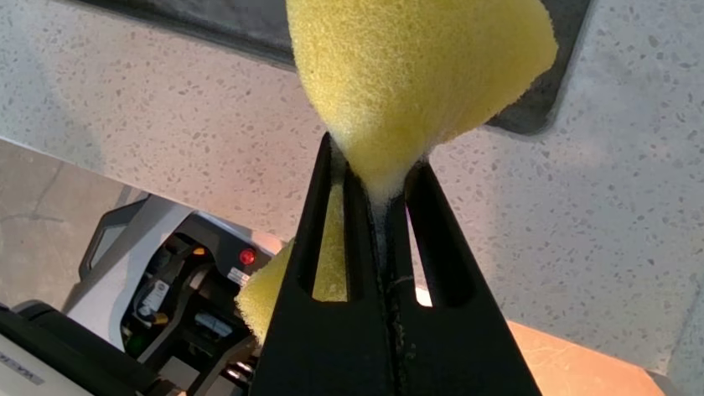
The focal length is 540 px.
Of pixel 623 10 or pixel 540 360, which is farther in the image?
pixel 540 360

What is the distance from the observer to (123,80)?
0.331 metres

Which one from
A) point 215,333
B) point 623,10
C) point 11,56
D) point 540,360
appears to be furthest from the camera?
point 540,360

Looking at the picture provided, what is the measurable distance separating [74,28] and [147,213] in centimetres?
77.5

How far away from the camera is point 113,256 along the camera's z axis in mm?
1070

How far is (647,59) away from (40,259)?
1487mm

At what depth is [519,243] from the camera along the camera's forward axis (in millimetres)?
316

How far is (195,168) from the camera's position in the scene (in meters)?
0.333

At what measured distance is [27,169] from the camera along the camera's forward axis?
1.358m

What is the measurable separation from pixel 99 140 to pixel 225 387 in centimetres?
96.6

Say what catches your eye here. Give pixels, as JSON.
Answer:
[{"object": "sponge", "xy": [408, 18]}]

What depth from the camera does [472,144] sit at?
0.311 m

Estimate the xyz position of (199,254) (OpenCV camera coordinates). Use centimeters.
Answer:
(-30.7, 11.2, 107.1)

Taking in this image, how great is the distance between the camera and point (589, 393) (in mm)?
1238

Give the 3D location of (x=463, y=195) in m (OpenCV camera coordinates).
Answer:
(0.063, -0.002, 0.316)

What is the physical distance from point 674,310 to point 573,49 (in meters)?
0.155

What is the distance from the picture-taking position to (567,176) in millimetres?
307

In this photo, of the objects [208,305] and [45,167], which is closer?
[208,305]
